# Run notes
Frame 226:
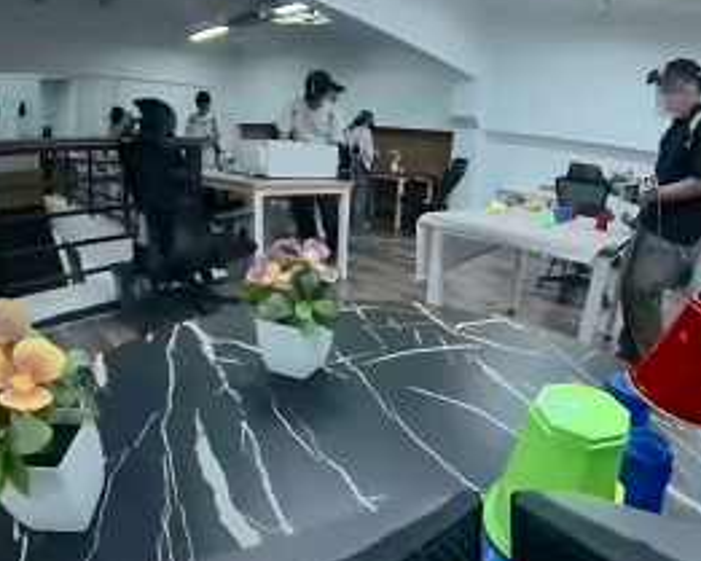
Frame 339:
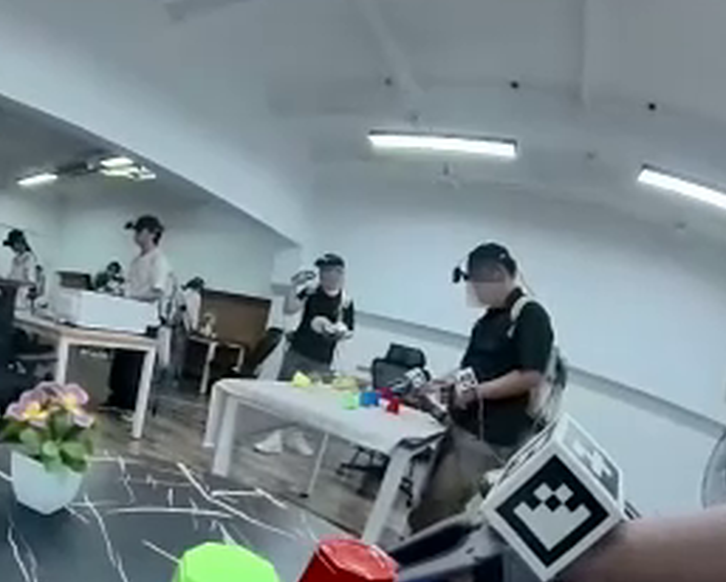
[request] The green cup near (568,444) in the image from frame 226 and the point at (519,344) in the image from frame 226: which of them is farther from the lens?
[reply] The point at (519,344) in the image from frame 226 is farther.
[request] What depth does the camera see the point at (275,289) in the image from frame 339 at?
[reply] It's roughly 513.4 cm from the lens.
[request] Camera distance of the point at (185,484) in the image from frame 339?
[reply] 56.4 cm.
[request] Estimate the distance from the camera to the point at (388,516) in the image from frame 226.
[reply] Roughly 8.7 cm from the viewpoint.
